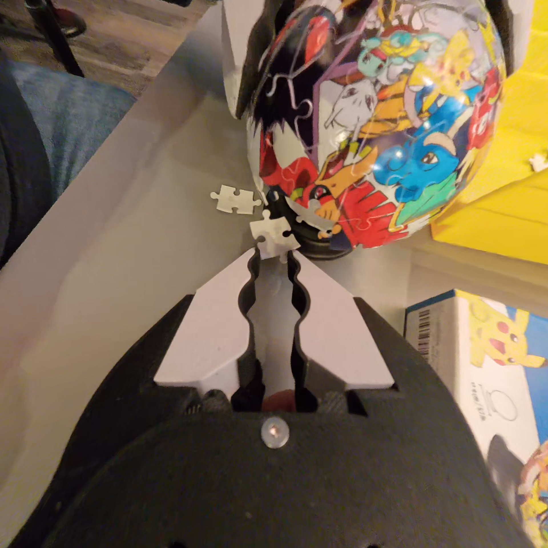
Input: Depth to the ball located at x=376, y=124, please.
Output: 8.3 cm
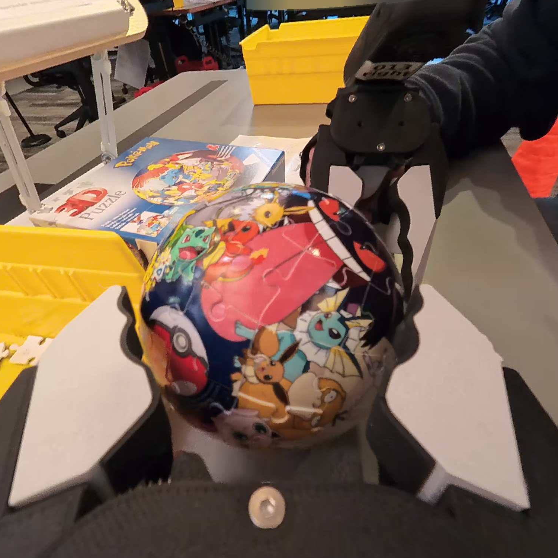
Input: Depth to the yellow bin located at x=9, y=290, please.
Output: 20.6 cm
